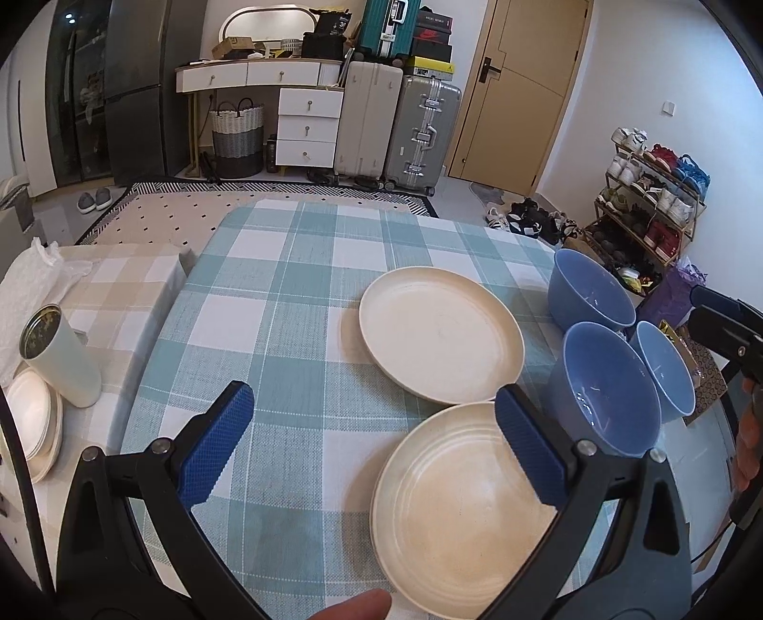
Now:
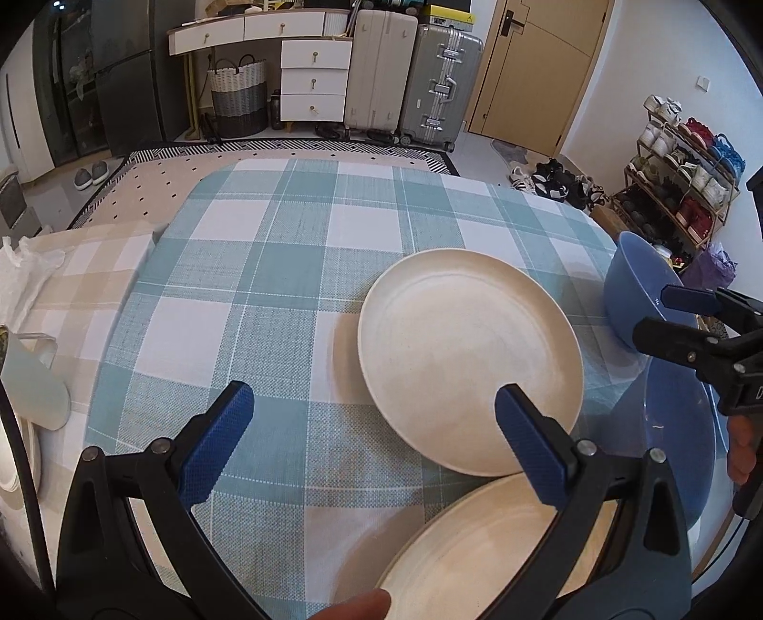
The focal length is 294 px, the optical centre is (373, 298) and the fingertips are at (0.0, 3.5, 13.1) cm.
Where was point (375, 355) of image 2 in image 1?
[372, 333]
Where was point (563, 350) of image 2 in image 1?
[509, 337]
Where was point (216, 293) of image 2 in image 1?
[254, 293]
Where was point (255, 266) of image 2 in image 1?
[282, 277]
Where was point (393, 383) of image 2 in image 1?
[384, 351]
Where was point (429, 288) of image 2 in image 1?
[407, 292]
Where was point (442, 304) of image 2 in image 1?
[417, 303]
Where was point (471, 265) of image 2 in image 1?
[439, 278]
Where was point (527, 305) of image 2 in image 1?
[481, 307]
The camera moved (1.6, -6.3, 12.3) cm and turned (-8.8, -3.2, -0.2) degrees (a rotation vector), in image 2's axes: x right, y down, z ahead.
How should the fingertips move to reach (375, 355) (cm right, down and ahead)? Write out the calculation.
In image 1: (372, 333)
Lens distortion: small
With the camera's turn undone = (372, 333) rotated by (8.8, 3.2, 0.2) degrees = (388, 288)
Parallax in y = 288 − 355 = -67 px
Pixels from centre = 288 − 298 = -10 px
Depth = (focal length × move down − pixels from centre × move ahead) / parallax = (294 × (-6.3) − (-10) × 12.3) / (-67) = (-1852.2 − (-123)) / (-67) = -1729.2 / (-67) = 25.8 cm
Right of the camera = (x − centre x) × depth / focal length = (375 − 373) × 25.8 / 294 = 0.2 cm
Down from the camera = (y − centre y) × depth / focal length = (355 − 298) × 25.8 / 294 = 5.0 cm
Offset = (right, down, depth) − fingertips = (0.2, 5.0, 25.8) − (0.0, 3.5, 13.1) = (0.2, 1.5, 12.7) cm
Would closing now pinch that exact spot? no
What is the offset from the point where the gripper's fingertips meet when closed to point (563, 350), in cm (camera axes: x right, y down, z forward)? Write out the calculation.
In image 1: (509, 337)
Lens distortion: too large to triangulate
Depth by eye ≈ 26.7 cm
Right of the camera ≈ 20.7 cm
Down from the camera ≈ 5.6 cm
Offset = (right, down, depth) − fingertips = (20.7, 5.6, 26.7) − (0.0, 3.5, 13.1) = (20.7, 2.1, 13.6) cm
Would closing now pinch that exact spot? no
